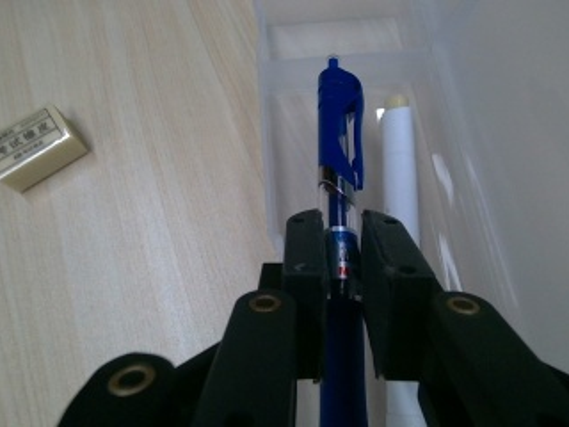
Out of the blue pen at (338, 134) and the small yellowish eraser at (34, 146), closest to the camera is the blue pen.
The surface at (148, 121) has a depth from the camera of 6.8 inches.
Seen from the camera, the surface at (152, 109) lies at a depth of 6.9 inches.
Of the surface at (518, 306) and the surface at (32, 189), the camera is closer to the surface at (518, 306).
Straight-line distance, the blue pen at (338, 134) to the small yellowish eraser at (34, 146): 4.9 inches.
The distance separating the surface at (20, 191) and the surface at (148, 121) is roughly 2.3 inches.
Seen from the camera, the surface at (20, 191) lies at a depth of 6.4 inches.
